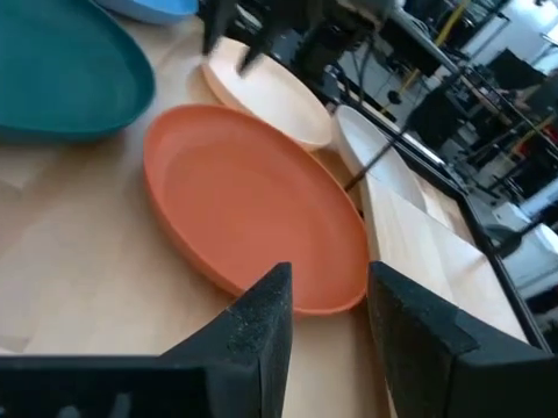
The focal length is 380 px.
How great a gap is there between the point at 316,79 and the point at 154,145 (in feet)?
1.247

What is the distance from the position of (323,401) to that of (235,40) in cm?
46.0

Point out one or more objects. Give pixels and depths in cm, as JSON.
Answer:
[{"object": "orange plate", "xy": [249, 203], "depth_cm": 30.9}]

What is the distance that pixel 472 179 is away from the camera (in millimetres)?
3989

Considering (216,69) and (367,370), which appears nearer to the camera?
(367,370)

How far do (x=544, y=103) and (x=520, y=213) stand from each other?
1.091 metres

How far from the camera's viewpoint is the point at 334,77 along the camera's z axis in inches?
24.76

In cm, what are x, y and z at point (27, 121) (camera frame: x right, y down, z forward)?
(-14.9, -5.2, 23.1)

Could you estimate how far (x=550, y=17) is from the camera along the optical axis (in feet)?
13.060

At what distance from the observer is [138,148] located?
0.921ft

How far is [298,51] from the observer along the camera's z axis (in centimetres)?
56.6

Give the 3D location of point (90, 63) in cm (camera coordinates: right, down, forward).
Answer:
(-14.4, -11.1, 29.4)

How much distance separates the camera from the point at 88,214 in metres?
0.221

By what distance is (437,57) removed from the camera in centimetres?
98.5

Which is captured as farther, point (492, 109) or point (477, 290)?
point (492, 109)

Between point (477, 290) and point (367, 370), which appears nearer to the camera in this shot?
point (367, 370)

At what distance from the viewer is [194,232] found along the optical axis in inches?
9.96

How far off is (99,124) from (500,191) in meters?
4.436
